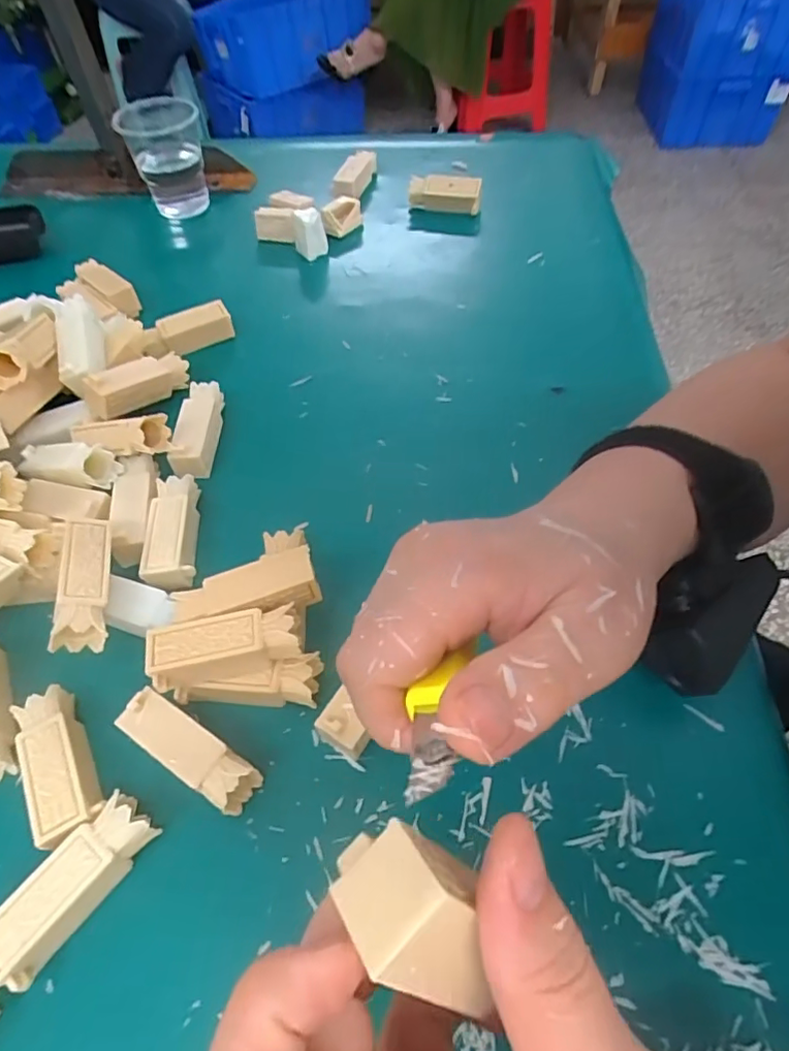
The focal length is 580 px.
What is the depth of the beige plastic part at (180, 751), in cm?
23.8
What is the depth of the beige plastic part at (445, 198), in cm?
49.5
